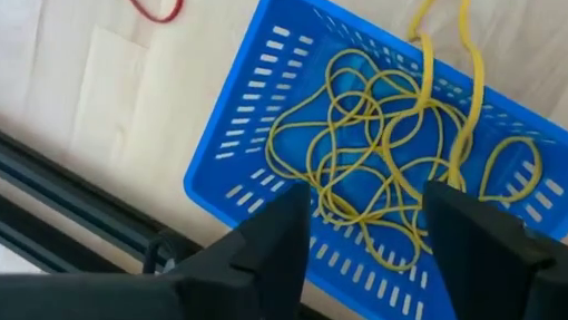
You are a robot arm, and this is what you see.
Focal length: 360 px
Relative to the end effector, the blue basket near (307,79) falls on the left.
The along-axis distance from the fingertips to the blue basket near (307,79) works out to 11.1 cm.
Per the wrist feed, pointing the jaws at the blue basket near (307,79) needs a move up.
